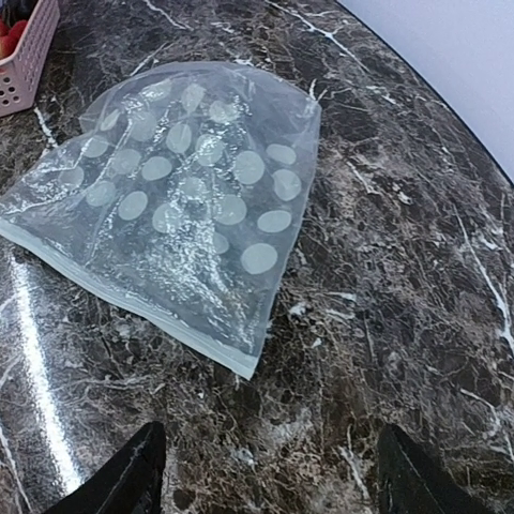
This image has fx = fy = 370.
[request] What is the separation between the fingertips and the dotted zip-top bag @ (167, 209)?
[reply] ~24.5 cm
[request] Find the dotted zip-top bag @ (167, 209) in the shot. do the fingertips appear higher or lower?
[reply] lower
